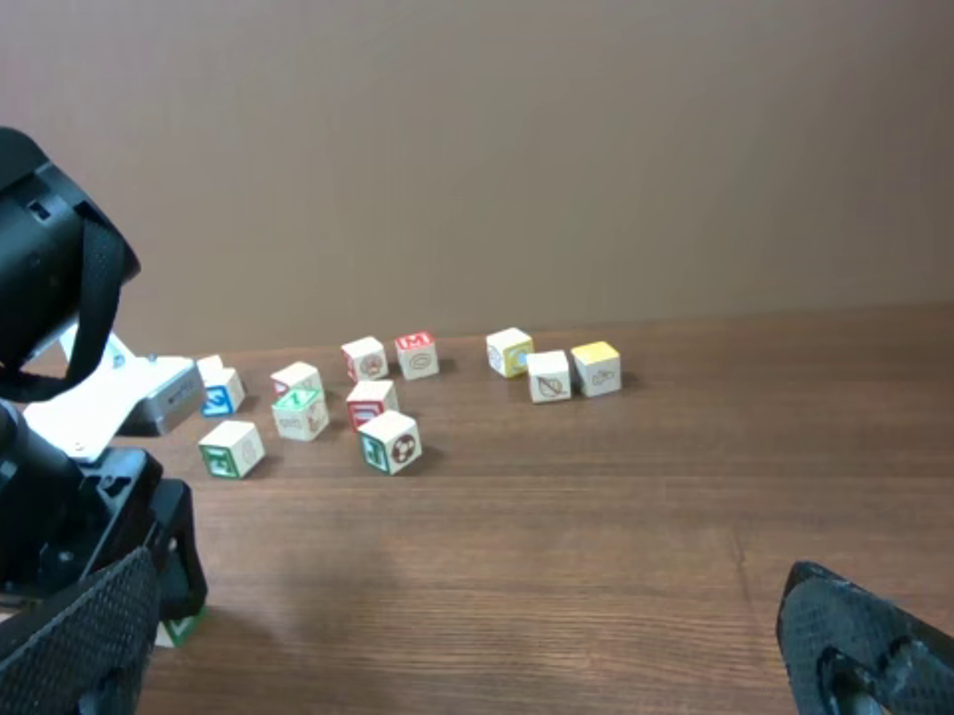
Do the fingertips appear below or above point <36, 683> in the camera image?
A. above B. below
A

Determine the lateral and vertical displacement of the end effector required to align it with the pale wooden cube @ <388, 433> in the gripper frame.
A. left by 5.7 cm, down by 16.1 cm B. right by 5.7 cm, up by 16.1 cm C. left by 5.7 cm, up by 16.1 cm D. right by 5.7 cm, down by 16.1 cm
A

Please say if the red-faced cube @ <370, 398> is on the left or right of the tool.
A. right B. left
B

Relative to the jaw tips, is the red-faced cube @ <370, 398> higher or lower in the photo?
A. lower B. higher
B

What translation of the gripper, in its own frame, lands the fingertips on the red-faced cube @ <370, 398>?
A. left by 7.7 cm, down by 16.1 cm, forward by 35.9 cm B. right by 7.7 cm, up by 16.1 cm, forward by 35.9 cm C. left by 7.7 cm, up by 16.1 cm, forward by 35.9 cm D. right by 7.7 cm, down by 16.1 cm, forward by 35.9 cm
A

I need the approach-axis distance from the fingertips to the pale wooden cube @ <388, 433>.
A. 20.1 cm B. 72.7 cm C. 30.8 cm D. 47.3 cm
C

